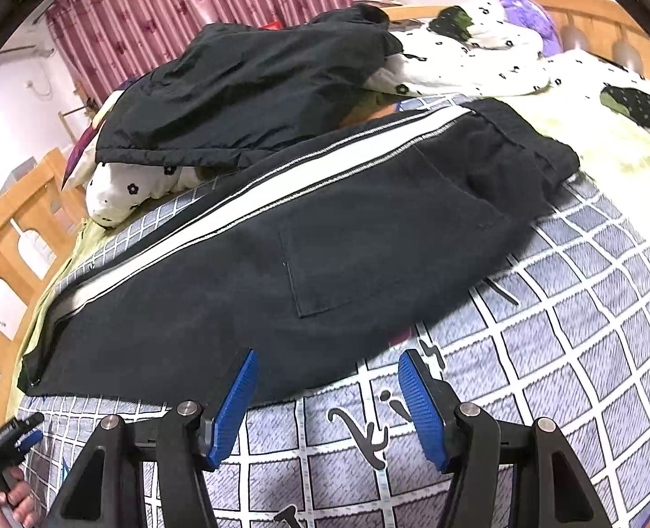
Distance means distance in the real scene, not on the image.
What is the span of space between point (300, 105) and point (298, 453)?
1.246 feet

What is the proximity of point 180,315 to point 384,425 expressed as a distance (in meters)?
0.170

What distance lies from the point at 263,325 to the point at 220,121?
0.332 meters

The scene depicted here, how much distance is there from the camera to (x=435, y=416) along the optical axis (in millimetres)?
69

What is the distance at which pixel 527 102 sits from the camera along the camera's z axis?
39.5 centimetres

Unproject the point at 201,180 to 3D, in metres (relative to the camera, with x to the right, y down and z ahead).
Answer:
(-0.232, -0.160, 0.478)

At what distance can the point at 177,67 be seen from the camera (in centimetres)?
37.3

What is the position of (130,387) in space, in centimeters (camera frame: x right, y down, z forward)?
(-17.4, 10.6, 18.7)

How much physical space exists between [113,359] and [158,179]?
1.312 ft

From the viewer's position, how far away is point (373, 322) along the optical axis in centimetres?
16.1

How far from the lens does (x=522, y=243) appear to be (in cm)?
17.5

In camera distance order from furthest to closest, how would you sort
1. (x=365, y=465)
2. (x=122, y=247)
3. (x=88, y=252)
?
(x=88, y=252) → (x=122, y=247) → (x=365, y=465)

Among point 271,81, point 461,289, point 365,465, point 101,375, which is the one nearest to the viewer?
point 365,465

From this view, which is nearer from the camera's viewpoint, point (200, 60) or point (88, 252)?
point (200, 60)

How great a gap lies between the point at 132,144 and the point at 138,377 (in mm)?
405

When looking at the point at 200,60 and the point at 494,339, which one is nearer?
the point at 494,339

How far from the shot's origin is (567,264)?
0.151 m

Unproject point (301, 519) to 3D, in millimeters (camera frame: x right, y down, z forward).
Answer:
(-13, 138, 104)

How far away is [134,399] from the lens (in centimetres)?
18.3

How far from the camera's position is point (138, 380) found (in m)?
0.186

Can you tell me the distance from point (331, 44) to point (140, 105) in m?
0.349

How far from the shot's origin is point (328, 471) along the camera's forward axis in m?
0.123
